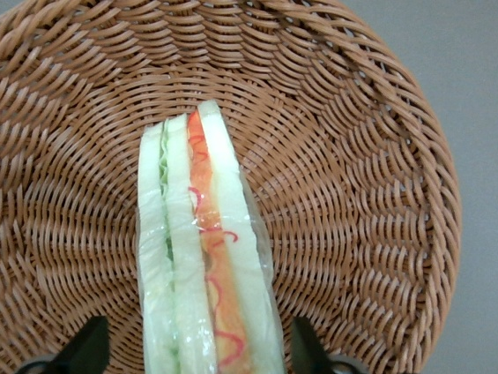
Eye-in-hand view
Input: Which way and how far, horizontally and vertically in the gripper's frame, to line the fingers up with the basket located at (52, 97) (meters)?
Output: 0.089 to the left, then 0.114 up
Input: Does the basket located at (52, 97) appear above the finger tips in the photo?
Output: yes
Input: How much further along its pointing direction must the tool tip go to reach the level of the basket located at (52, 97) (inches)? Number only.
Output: 2.1
